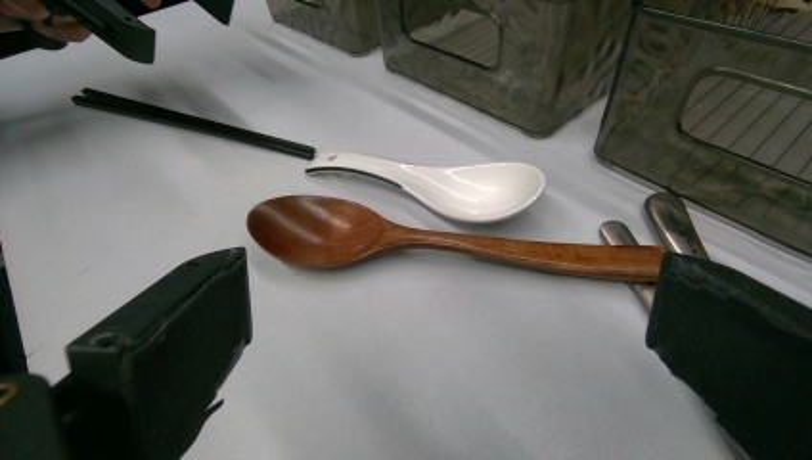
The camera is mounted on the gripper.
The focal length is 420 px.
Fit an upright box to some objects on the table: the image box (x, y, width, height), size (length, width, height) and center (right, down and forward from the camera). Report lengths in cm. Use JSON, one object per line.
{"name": "brown wooden spoon", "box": [247, 196, 418, 86], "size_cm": [17.7, 3.3, 1.9], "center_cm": [1.6, 0.6, 18.4]}

